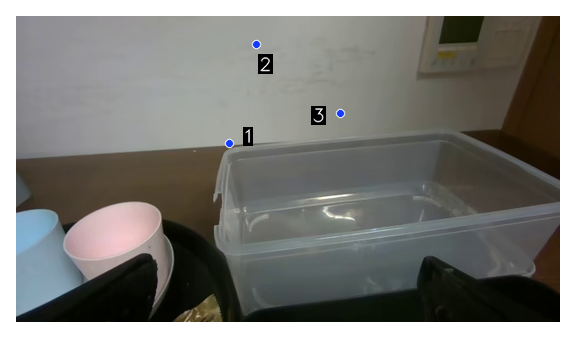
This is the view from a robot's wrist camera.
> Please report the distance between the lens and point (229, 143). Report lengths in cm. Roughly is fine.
Approximately 63 centimetres.
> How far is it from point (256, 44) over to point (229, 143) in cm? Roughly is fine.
Close to 22 centimetres.
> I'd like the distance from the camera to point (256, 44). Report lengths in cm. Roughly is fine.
Around 54 centimetres.
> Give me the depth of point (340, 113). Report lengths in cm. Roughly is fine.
I'd estimate 62 centimetres.
